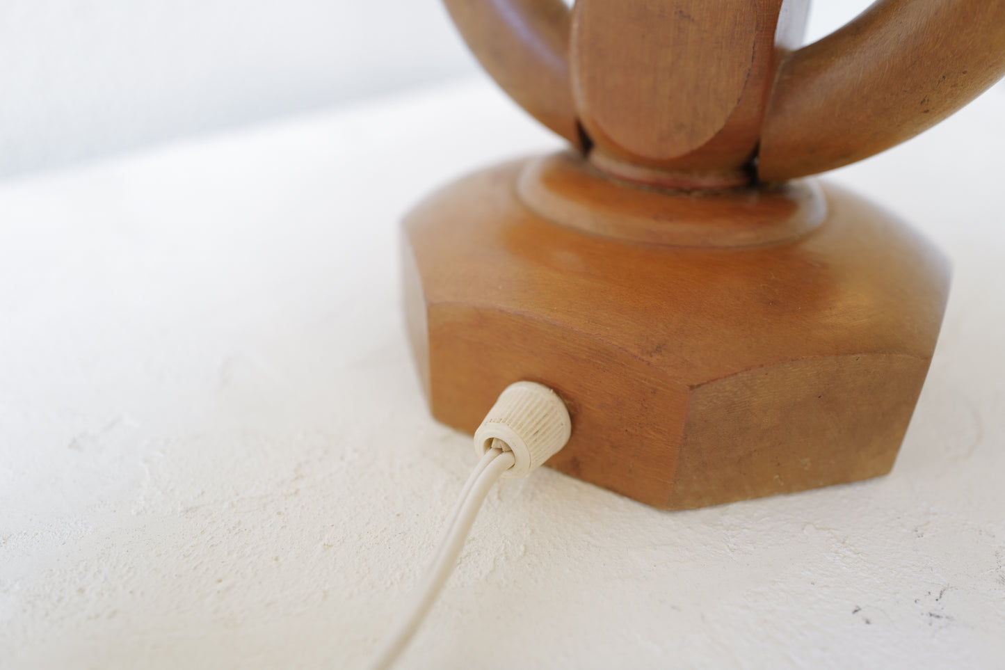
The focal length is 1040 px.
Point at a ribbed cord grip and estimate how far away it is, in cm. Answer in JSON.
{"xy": [526, 426], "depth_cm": 19.7}
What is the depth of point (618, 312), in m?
0.197
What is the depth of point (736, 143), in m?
0.216
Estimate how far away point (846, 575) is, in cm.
19.3
